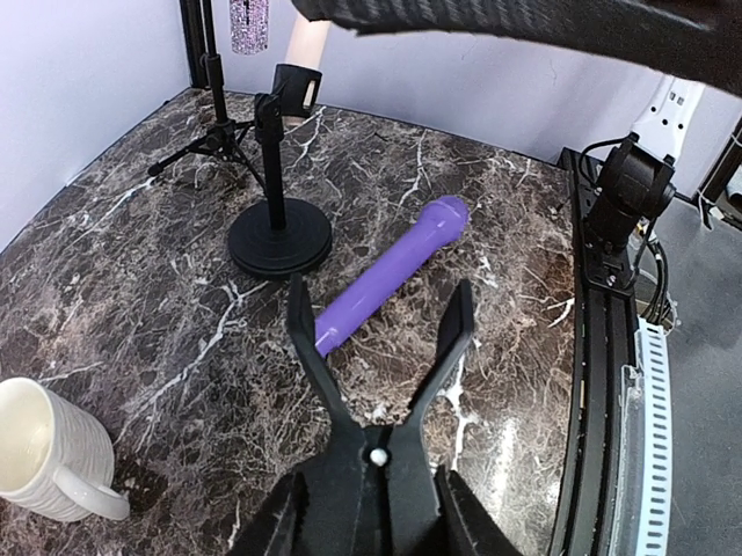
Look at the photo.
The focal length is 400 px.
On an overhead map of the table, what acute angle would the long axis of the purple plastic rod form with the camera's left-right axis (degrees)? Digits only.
47
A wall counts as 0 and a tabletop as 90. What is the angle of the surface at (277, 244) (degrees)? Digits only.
86
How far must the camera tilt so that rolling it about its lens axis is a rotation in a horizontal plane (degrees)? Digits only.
39
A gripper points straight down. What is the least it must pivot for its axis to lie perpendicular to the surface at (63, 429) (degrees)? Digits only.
85
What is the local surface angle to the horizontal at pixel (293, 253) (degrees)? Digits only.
5
